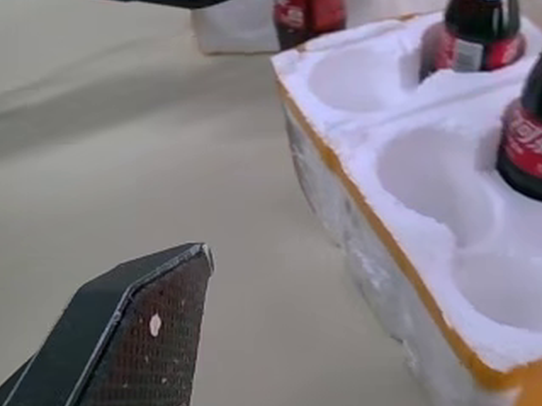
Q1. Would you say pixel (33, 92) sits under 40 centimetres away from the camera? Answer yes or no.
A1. no

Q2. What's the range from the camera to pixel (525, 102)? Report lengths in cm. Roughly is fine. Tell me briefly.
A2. The camera sees pixel (525, 102) at a depth of 34 centimetres.

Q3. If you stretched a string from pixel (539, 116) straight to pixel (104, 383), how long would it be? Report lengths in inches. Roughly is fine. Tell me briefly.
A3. Measured in 3D, the distance from pixel (539, 116) to pixel (104, 383) is 12 inches.

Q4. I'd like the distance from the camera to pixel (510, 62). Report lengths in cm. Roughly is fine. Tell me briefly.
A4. The distance from the camera to pixel (510, 62) is 41 centimetres.

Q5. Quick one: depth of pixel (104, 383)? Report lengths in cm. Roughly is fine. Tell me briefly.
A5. In this image, the depth of pixel (104, 383) is roughly 7 centimetres.

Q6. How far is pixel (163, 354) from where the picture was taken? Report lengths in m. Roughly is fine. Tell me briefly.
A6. Looking through the camera, pixel (163, 354) is about 0.08 metres away.

